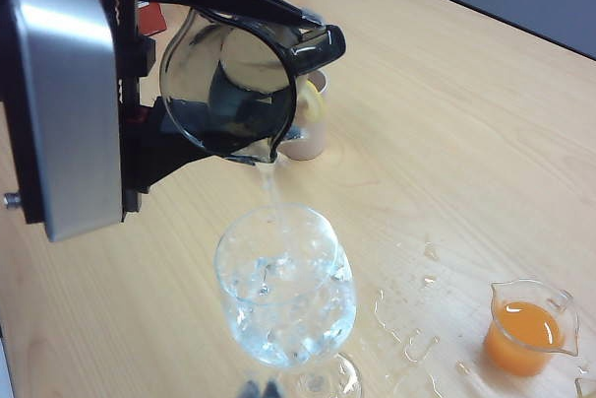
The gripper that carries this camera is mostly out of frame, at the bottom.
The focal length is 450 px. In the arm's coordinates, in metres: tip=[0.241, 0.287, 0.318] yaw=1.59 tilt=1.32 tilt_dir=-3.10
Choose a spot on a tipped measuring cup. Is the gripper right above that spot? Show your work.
Tipped measuring cup: pixel (225, 85)
Where the gripper would land: below the picture
Gap right in the picture ≈ -0.030 m
Gap up in the picture ≈ 0.144 m
Picture right, in the arm's axes = (cos(yaw), sin(yaw)) = (cos(1.59), sin(1.59)) = (-0.019, 1.000)
Picture up, in the arm's axes = (-sin(yaw), cos(yaw)) = (-1.000, -0.019)
Move = gap right * picture right + gap up * picture up = -0.030 * (-0.019, 1.000) + 0.144 * (-1.000, -0.019) = (-0.143, -0.033) m
Target = tip + move = (0.241, 0.287) + (-0.143, -0.033) = (0.098, 0.254) m
Distance to move = sqrt((-0.143)^2 + (-0.033)^2) = 0.147 m
Lined up (within 0.02 m)? 0.147 >= 0.02, so no
